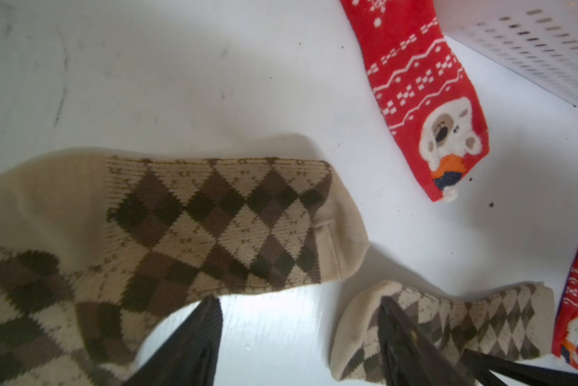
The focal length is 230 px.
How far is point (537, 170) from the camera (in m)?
0.25
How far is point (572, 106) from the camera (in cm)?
27.1
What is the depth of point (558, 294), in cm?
29.6
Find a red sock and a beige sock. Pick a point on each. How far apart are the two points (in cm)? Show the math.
Red sock: pixel (420, 83), depth ≈ 15.7 cm
Beige sock: pixel (102, 238), depth ≈ 10.3 cm
Offset in the image plane ≈ 18.8 cm
Depth offset = 15.7 - 10.3 = 5.4 cm
Straight-line distance = √(offset in the image plane² + depth offset²) = √(18.8² + 5.4²) = 19.6 cm
